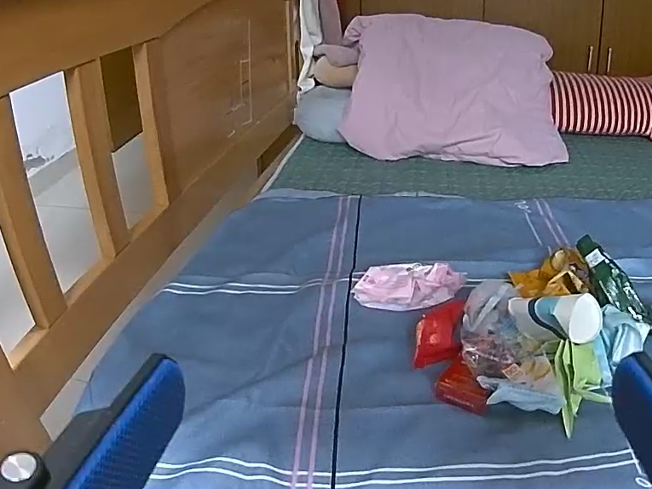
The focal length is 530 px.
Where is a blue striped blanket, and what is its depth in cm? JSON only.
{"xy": [332, 431], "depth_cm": 47.2}
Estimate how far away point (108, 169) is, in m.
0.533
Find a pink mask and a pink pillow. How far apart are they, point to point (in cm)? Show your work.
Pink mask: pixel (409, 284), depth ~ 62.8 cm
Pink pillow: pixel (456, 99), depth ~ 112.7 cm
Offset across the image ~ 35.3 cm
Depth offset = 112.7 - 62.8 = 49.9 cm
Distance = sqrt(offset across the image**2 + depth offset**2) = sqrt(35.3**2 + 49.9**2) = 61.1 cm
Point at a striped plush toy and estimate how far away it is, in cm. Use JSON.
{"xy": [648, 107], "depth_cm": 124.9}
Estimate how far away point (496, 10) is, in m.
1.526
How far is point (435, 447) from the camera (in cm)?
45.6
